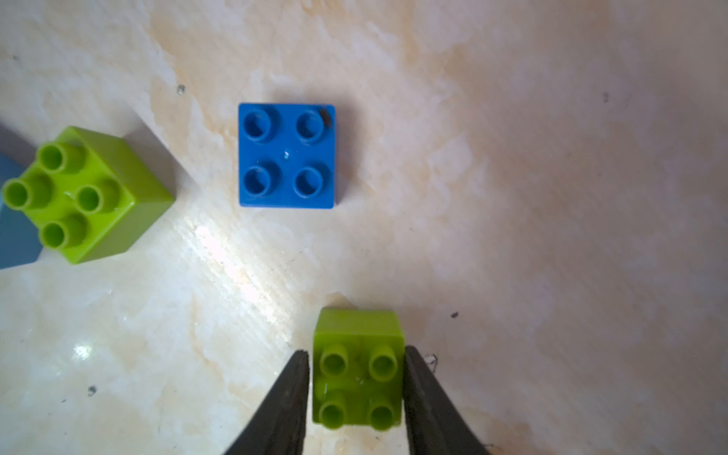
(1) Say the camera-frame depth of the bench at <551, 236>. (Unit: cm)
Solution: Its depth is about 10.4 centimeters.
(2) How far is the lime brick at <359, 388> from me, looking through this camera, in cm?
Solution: Maybe 8.5 centimeters.
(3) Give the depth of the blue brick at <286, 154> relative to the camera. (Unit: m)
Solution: Maybe 0.084 meters.
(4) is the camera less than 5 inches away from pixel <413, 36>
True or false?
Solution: True
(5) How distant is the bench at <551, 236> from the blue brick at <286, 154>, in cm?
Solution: Roughly 10.8 centimeters in a straight line.
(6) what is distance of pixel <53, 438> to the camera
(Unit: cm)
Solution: Depth: 11.1 centimeters.
